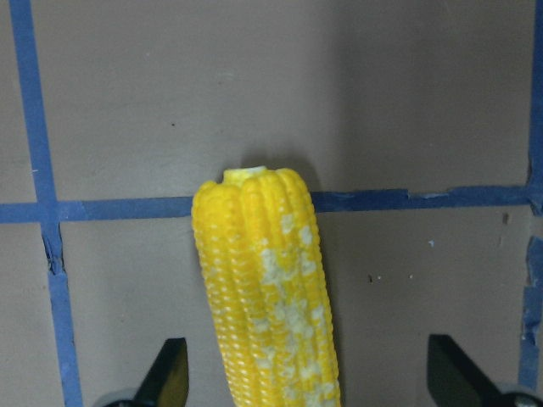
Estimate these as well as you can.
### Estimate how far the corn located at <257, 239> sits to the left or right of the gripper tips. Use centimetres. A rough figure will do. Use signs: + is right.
-2

